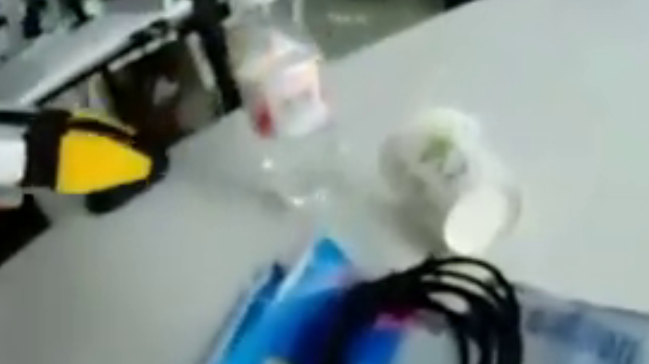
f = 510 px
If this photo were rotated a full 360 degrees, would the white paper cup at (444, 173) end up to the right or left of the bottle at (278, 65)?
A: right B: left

A

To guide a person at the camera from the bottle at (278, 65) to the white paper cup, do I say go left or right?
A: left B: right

B

